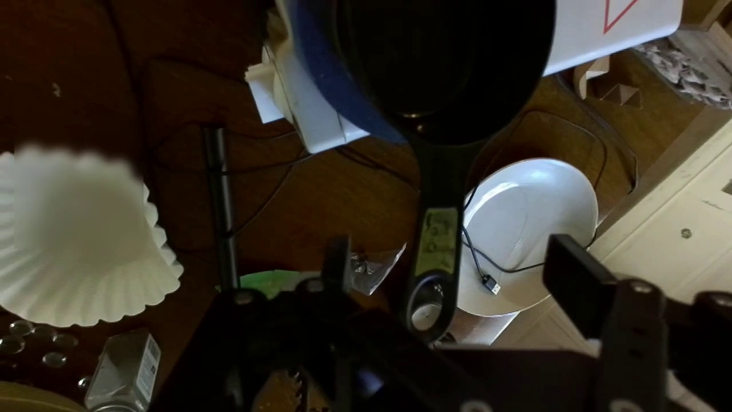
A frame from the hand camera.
Compare point (92, 272) with the pot near (446, 68): which one is closer to the camera? Tell me briefly.
The pot near (446, 68) is closer to the camera.
From the white plate near (529, 218), how far is the pot near (446, 68)? Tell me briefly.
It's about 0.391 metres.
Distance, point (44, 126) to point (156, 309)? Tell me briefly.
Estimated: 0.210 metres.
From point (114, 146), how far is point (584, 347)? Tell me briefly.
They're about 1.618 metres apart.
So how far away from us is point (114, 146) in this picture? Tell me briefly.
It's 0.370 metres away.
i need the depth for the white plate near (529, 218)
Tell me briefly.
0.530 metres, roughly.
How much is the distance from point (60, 259) to point (206, 292)? Tell me briefly.
0.136 metres or so.
Relative to the camera, is point (60, 259) farther off than point (206, 292)? True or false?
False.
